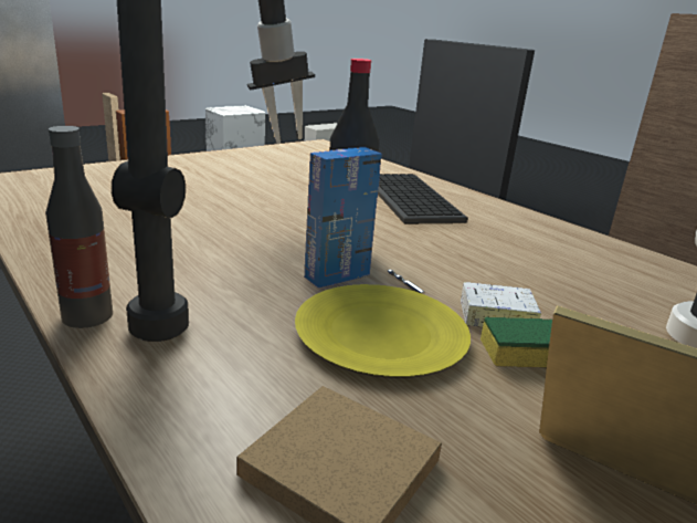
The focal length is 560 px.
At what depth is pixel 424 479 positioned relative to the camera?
0.487m

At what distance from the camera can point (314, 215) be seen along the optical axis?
773 millimetres

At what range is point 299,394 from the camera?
22.85 inches

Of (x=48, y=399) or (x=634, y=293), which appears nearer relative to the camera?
(x=634, y=293)

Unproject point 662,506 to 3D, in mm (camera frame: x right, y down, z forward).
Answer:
(262, 205, 486)

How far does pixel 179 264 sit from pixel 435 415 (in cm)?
45.9

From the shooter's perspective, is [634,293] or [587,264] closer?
[634,293]

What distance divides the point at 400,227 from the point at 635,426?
0.646m

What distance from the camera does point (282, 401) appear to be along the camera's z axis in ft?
1.860

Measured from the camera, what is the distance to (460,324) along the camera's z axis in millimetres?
712

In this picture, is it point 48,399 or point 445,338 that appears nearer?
point 445,338

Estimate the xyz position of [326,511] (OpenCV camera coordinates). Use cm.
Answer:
(-1.7, 18.7, 42.3)

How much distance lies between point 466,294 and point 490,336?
0.315 feet

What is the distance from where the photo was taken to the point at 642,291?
0.877m

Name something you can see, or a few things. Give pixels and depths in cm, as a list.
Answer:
- keyboard (416, 200): 115.6 cm
- plate (382, 330): 70.3 cm
- box (340, 467): 46.5 cm

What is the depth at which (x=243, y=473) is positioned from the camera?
467mm

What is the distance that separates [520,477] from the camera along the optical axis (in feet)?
1.648

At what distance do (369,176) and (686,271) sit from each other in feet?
1.901
